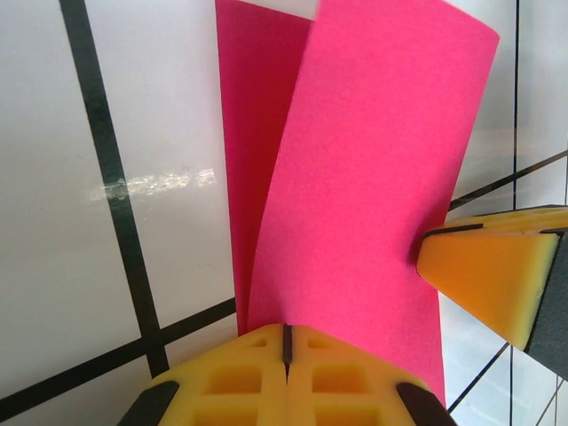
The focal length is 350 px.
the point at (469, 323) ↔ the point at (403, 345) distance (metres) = 0.059
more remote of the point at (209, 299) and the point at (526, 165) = point at (526, 165)
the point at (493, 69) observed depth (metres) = 0.162
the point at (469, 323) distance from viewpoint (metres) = 0.171
